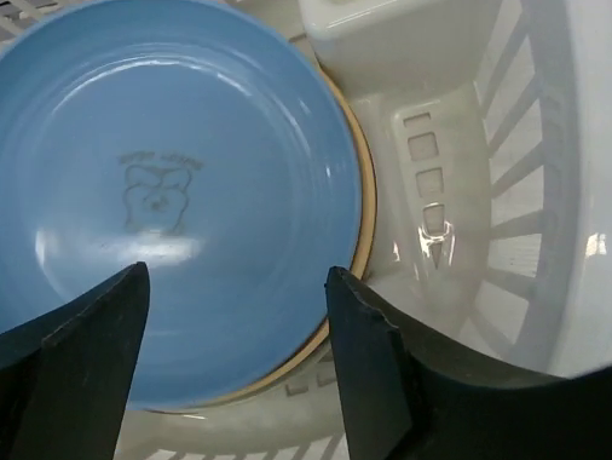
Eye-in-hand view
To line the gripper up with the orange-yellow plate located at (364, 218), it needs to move 5.6 centimetres right.
